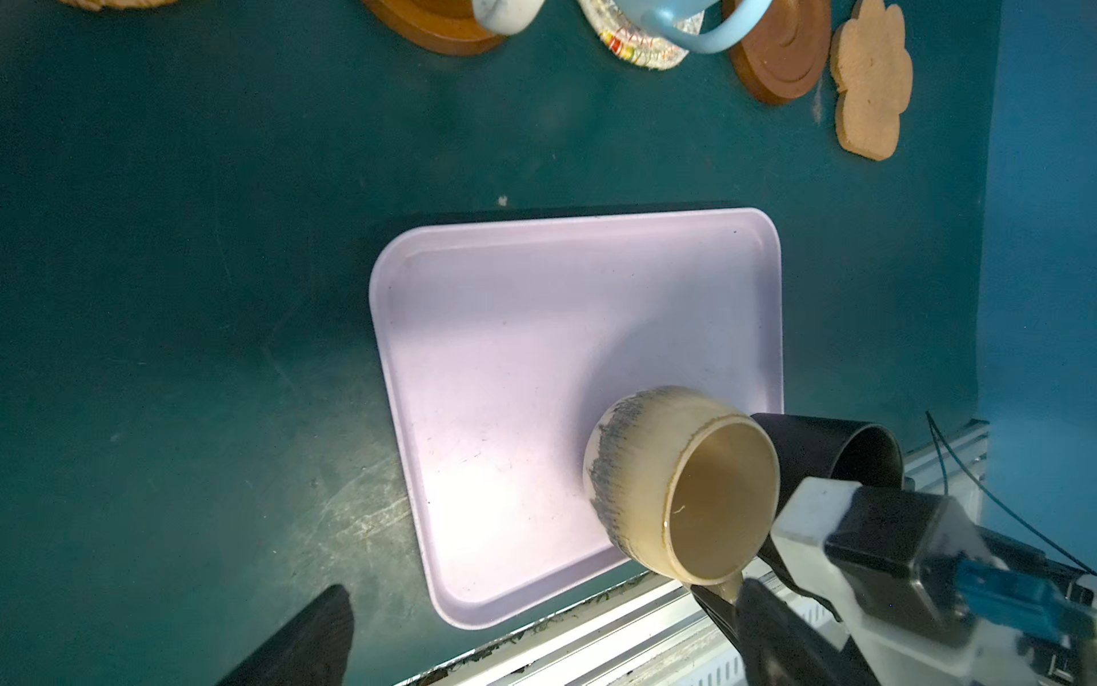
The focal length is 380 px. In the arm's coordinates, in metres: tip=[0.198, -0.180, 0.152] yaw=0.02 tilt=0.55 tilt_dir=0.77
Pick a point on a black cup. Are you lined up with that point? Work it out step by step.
Black cup: pixel (831, 443)
Going straight down, the gripper lands at: (437, 449)
Error right in the picture ≈ 0.212 m
Error up in the picture ≈ 0.002 m
Picture right, in the arm's axes = (cos(yaw), sin(yaw)) = (cos(0.02), sin(0.02)) = (1.000, 0.020)
Picture up, in the arm's axes = (-sin(yaw), cos(yaw)) = (-0.020, 1.000)
Move = error right * picture right + error up * picture up = 0.212 * (1.000, 0.020) + 0.002 * (-0.020, 1.000) = (0.212, 0.006) m
Goal = tip + move = (0.198, -0.180) + (0.212, 0.006) = (0.410, -0.174) m
Distance to move = sqrt(0.212^2 + 0.006^2) = 0.212 m
Lined up (within 0.02 m)? 0.212 >= 0.02, so no
